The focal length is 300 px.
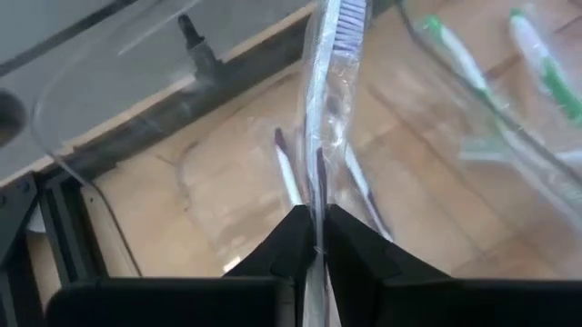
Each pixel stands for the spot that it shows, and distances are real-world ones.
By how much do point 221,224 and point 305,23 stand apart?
0.171m

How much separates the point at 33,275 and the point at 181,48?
0.666ft

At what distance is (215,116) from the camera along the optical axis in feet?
0.789

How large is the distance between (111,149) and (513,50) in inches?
12.67

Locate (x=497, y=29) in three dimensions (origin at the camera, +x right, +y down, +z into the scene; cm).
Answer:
(16.2, -10.8, 23.0)

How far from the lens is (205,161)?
0.757 feet

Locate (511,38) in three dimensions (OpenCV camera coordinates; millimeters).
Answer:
(170, -99, 226)

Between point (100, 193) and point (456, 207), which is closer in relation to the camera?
point (456, 207)

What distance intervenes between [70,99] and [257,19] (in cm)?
16.8

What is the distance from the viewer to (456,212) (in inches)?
7.75

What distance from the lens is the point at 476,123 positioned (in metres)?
0.211

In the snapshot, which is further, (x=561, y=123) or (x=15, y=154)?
(x=15, y=154)

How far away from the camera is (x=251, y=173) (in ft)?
0.730

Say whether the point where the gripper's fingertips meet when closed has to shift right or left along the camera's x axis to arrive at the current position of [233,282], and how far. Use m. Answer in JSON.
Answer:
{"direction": "left", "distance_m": 0.017}

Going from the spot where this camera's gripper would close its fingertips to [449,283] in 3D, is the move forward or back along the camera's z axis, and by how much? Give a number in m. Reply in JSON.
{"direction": "back", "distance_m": 0.072}

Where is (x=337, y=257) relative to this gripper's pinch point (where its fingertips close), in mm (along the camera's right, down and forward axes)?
(3, 7, -24)

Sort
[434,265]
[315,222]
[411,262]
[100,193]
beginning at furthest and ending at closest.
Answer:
[100,193]
[434,265]
[315,222]
[411,262]

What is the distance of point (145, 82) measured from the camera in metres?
0.230

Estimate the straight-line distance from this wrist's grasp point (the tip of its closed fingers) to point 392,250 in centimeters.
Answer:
4.2

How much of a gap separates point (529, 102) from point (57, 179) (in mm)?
357

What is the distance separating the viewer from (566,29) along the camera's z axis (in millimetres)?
222

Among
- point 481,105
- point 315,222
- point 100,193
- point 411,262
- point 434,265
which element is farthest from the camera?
point 100,193

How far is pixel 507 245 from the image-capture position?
0.613ft

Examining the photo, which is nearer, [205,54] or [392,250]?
[392,250]

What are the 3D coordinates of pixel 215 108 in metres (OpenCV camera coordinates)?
(-0.063, -0.048, 0.243)

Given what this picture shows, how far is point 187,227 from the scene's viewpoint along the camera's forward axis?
21.8 centimetres
